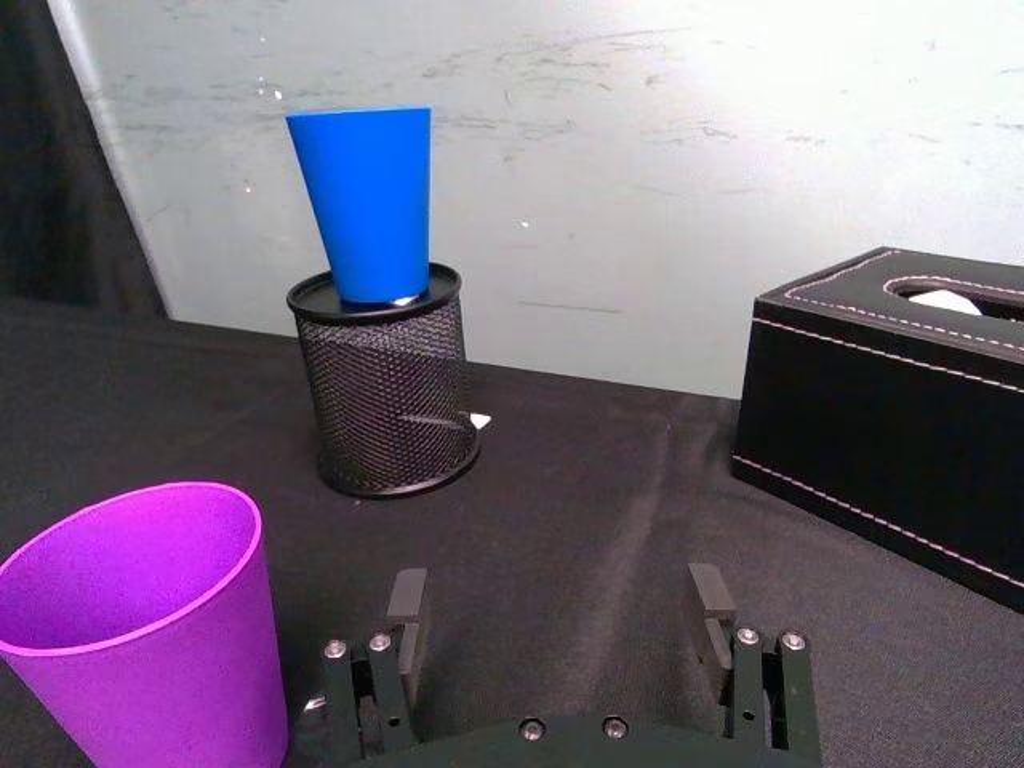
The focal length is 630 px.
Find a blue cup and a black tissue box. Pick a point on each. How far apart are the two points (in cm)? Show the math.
Blue cup: pixel (365, 200), depth ≈ 26.7 cm
Black tissue box: pixel (896, 402), depth ≈ 24.4 cm
Difference in the image plane ≈ 22.9 cm
Depth difference = 26.7 - 24.4 = 2.3 cm
Total distance = sqrt(difference in the image plane^2 + depth difference^2) = sqrt(22.9^2 + 2.3^2) = 23.0 cm
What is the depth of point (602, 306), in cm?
69.9
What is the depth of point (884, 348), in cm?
24.1
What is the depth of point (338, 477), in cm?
32.4
